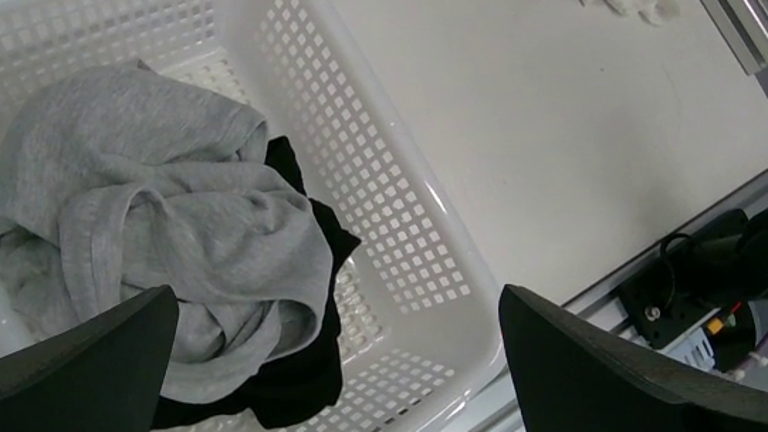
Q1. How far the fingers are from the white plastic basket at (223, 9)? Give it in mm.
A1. 332 millimeters

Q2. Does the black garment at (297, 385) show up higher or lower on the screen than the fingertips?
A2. lower

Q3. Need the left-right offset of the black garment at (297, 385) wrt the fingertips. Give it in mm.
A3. 28 millimeters to the left

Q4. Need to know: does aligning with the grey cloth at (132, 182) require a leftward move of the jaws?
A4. yes

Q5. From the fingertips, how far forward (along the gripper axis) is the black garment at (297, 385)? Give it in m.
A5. 0.069 meters

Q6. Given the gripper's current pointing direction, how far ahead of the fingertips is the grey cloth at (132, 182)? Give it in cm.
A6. 13.3 centimeters

